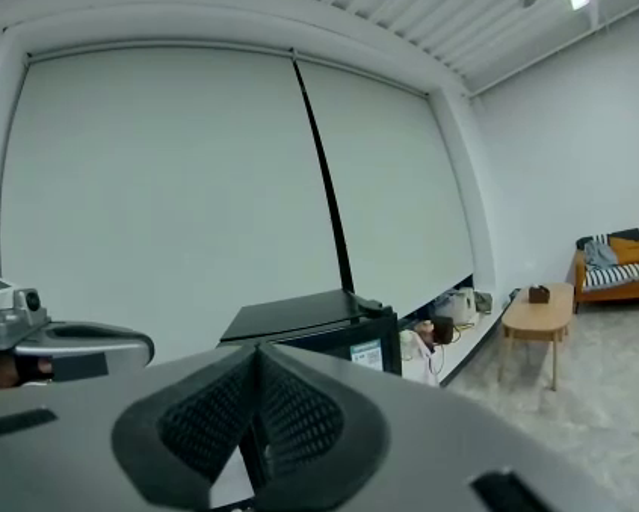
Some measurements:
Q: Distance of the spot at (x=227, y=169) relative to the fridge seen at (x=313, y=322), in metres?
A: 0.895 metres
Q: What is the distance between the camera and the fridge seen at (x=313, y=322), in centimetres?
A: 52.9 centimetres
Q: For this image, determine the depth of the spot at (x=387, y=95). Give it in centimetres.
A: 186.1 centimetres
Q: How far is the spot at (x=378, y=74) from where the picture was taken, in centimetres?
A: 178.5 centimetres
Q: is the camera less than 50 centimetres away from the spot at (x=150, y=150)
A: No
